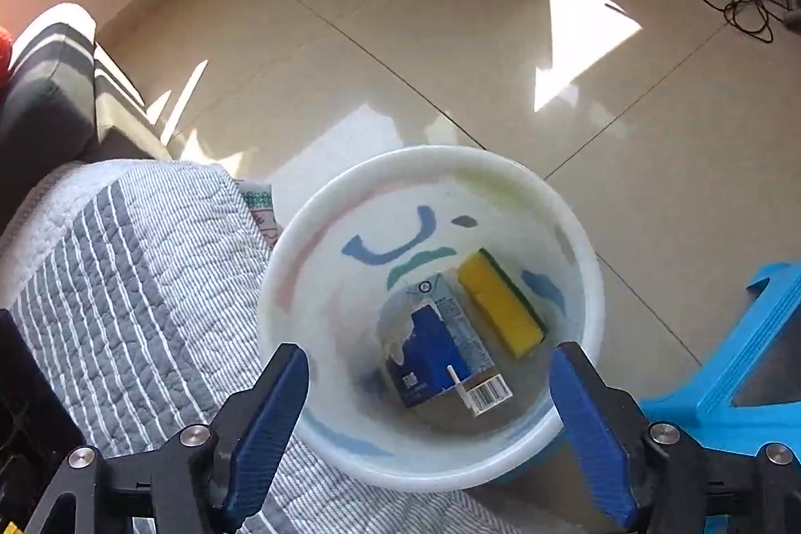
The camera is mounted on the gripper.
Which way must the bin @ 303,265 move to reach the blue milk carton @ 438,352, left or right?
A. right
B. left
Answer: A.
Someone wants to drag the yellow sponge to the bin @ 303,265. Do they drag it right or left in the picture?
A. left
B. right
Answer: A.
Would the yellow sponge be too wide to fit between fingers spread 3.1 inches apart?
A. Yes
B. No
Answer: B.
